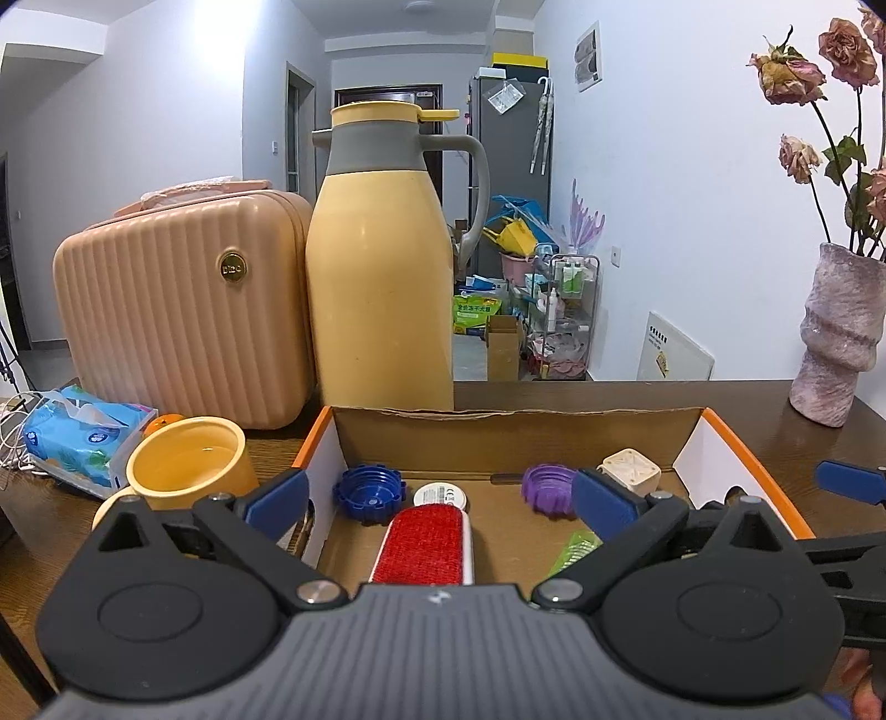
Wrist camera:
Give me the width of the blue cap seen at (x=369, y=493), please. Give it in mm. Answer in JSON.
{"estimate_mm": 55}
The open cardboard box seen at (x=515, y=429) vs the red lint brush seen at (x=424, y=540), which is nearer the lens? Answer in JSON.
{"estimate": "red lint brush"}
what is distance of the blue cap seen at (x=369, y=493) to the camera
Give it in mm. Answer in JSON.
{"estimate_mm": 302}
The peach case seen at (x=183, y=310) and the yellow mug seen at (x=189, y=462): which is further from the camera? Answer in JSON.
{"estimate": "peach case"}
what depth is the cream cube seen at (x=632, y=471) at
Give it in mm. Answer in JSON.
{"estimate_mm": 298}
